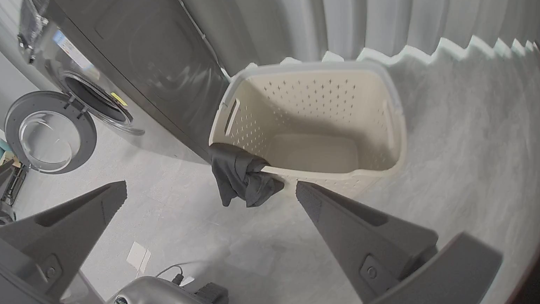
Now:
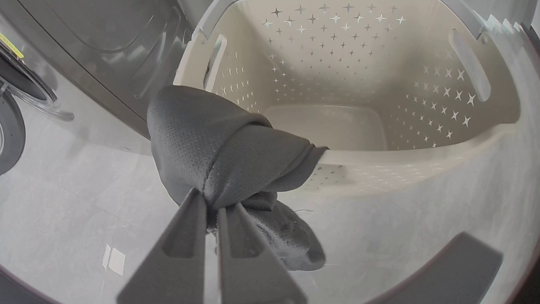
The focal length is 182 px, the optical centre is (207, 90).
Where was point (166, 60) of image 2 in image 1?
[205, 100]
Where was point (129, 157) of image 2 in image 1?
[174, 162]
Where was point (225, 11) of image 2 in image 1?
[239, 85]
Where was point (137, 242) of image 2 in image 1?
[176, 221]
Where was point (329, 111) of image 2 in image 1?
[317, 140]
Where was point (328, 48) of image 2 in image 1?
[307, 102]
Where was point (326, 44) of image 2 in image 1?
[304, 100]
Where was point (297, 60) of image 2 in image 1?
[288, 108]
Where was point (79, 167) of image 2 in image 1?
[133, 168]
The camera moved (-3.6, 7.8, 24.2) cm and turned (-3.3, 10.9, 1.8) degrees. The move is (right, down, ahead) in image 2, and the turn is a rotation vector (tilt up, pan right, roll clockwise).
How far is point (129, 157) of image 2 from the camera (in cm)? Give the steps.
Match in image 1: (174, 162)
Lens distortion: too large to triangulate
Depth ≈ 60.0 cm
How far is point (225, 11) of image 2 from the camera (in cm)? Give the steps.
Match in image 1: (239, 85)
Lens distortion: small
Without the rotation = (239, 85) rotated by (3.3, -10.9, -1.8) degrees = (204, 74)
Shift in y = 74 - 11 = 63 px
Pixels from centre = 74 - 90 = -16 px
Depth = (focal length · move down - pixels from centre · move ahead) / shift = (182 · 7.8 - (-16) · 24.2) / 63 = (1419.6 - (-387.2)) / 63 = 1806.8 / 63 = 28.7 cm
